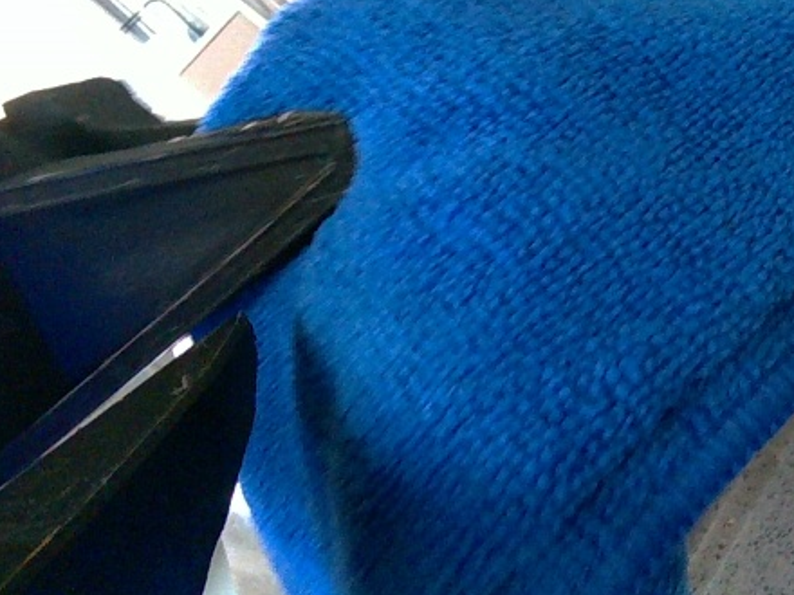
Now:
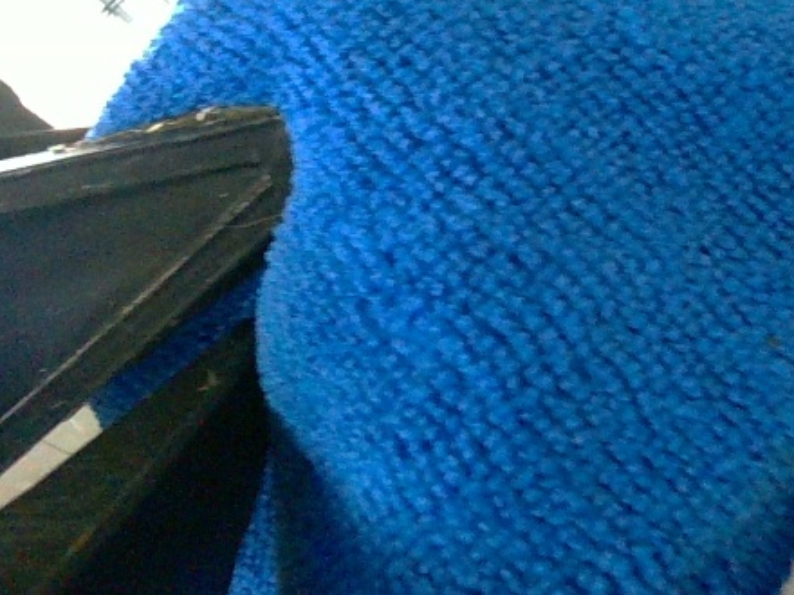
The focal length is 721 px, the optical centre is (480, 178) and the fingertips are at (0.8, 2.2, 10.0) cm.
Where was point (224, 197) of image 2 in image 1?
[299, 179]
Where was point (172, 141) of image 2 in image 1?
[261, 137]
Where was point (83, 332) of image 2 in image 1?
[194, 276]
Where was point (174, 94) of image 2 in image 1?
[263, 101]
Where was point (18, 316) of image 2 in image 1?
[144, 264]
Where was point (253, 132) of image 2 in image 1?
[321, 131]
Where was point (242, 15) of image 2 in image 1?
[321, 43]
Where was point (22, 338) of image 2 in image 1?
[146, 280]
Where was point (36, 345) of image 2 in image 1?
[157, 285]
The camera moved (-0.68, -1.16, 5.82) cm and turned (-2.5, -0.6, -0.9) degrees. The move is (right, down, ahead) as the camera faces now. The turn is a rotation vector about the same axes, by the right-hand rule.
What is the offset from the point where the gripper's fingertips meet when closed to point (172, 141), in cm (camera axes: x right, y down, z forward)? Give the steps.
Same point in image 1: (261, 137)
Lens distortion: small
With the camera's turn undone = (261, 137) rotated by (2.5, 0.6, 0.9) degrees = (269, 102)
Disparity in x = 269 − 172 = 97 px
Pixels from centre = 269 − 480 = -211 px
Depth = (focal length × move right − pixels from centre × move ahead) / disparity = (721 × (-0.68) − (-211) × 5.82) / 97 = (-490.28 − (-1228.02)) / 97 = 737.74 / 97 = 7.6 cm
Right of the camera = (x − centre x) × depth / focal length = (172 − 480) × 7.6 / 721 = -3.2 cm
Down from the camera = (y − centre y) × depth / focal length = (141 − 178) × 7.6 / 721 = -0.4 cm
From the fingertips = (right, down, depth) − fingertips = (-3.2, -0.4, 7.6) − (0.8, 2.2, 10.0) = (-4.0, -2.6, -2.4) cm
Between the fingers? no
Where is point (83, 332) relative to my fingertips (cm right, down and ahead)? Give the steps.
Same point in image 1: (194, 276)
Lens distortion: small
With the camera's turn undone = (194, 276) rotated by (2.5, 0.6, 0.9) degrees = (203, 239)
Disparity in x = 203 − 83 = 120 px
Pixels from centre = 203 − 480 = -277 px
Depth = (focal length × move right − pixels from centre × move ahead) / disparity = (721 × (-0.68) − (-277) × 5.82) / 120 = (-490.28 − (-1612.14)) / 120 = 1121.86 / 120 = 9.3 cm
Right of the camera = (x − centre x) × depth / focal length = (83 − 480) × 9.3 / 721 = -5.1 cm
Down from the camera = (y − centre y) × depth / focal length = (332 − 178) × 9.3 / 721 = 2.0 cm
From the fingertips = (right, down, depth) − fingertips = (-5.1, 2.0, 9.3) − (0.8, 2.2, 10.0) = (-5.9, -0.2, -0.7) cm
Between the fingers? no
